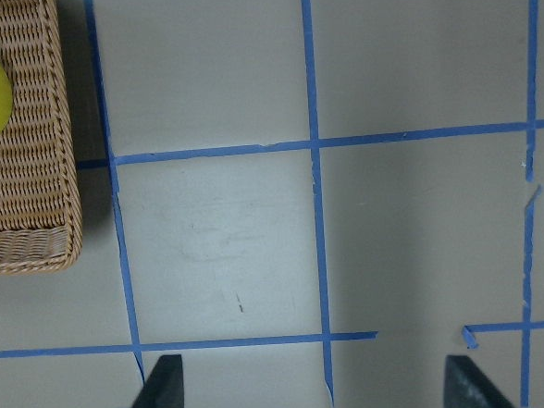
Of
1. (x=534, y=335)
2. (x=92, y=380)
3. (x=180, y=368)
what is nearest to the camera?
(x=180, y=368)

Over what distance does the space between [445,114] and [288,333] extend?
1.043ft

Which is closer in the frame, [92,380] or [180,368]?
[180,368]

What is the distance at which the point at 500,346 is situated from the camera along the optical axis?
20.37 inches

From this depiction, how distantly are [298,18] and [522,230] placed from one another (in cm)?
35.2

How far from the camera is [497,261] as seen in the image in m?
0.50

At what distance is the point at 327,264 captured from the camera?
514mm

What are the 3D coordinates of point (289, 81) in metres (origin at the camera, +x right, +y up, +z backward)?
(0.019, 0.137, -0.483)

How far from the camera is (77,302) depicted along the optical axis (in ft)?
1.77

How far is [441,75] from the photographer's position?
18.58 inches

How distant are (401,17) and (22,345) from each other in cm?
60.8

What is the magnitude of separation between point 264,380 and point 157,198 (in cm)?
26.5

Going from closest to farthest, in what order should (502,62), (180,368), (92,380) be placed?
(180,368)
(502,62)
(92,380)

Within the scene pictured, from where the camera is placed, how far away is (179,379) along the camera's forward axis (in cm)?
14.0

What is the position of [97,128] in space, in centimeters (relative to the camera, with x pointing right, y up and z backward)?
(-20.3, 8.8, -50.3)

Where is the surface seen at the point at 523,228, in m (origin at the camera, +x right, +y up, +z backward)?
(0.291, -0.029, -0.493)

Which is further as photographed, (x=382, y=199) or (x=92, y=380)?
(x=92, y=380)

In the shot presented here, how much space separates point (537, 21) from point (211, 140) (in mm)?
376

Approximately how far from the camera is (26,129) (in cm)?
48.3

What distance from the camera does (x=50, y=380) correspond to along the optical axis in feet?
1.83

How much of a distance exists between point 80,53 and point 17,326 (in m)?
0.35

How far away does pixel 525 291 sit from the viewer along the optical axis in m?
0.51
